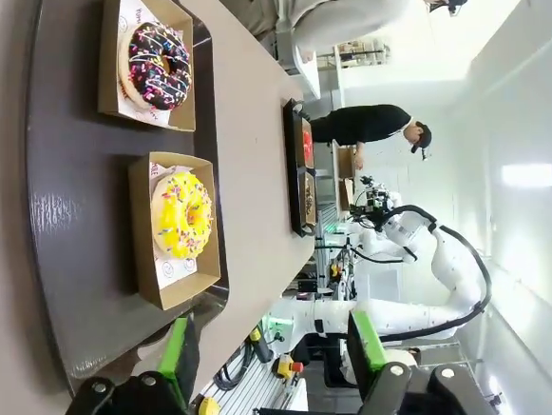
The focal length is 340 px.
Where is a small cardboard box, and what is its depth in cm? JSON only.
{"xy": [165, 298], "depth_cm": 33.2}
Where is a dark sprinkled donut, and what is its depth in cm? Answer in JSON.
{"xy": [163, 88], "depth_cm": 30.2}
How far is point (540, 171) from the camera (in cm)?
253.2
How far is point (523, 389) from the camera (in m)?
2.50
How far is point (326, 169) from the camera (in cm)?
297.2
